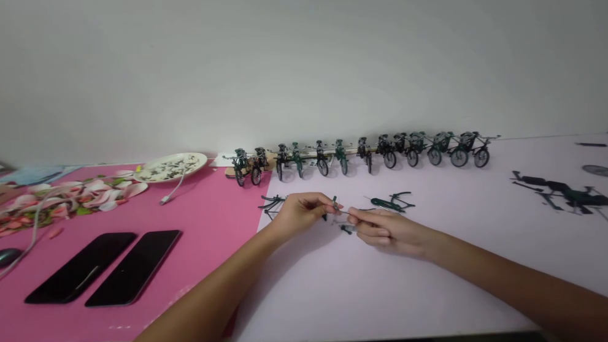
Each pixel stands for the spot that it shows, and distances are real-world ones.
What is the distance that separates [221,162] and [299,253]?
1.705 feet

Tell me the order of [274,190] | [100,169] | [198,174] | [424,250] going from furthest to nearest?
1. [100,169]
2. [198,174]
3. [274,190]
4. [424,250]

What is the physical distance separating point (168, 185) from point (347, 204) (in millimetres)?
550

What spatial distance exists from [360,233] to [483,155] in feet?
1.67

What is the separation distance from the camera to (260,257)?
28.2 cm

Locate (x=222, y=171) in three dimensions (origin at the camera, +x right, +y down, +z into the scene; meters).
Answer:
(-0.267, 0.005, 0.658)

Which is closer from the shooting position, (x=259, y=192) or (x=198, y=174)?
(x=259, y=192)

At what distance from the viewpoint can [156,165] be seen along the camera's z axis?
2.213ft

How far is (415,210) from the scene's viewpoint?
40.5cm

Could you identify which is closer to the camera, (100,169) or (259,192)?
(259,192)

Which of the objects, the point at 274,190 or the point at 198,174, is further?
the point at 198,174

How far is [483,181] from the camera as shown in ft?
1.55

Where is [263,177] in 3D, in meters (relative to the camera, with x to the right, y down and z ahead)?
(-0.120, 0.028, 0.589)

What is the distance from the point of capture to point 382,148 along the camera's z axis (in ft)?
2.00

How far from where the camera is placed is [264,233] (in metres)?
0.30

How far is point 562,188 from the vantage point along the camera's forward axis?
0.42 m

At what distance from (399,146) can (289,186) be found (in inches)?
15.71

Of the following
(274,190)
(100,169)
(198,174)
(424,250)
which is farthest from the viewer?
(100,169)

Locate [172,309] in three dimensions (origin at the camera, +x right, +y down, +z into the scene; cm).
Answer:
(-16.2, 22.8, 24.1)

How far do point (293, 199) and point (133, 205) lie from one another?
0.50 m

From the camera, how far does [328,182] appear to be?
53.2 centimetres

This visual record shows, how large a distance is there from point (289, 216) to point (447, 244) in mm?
239

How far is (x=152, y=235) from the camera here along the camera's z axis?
0.54 m
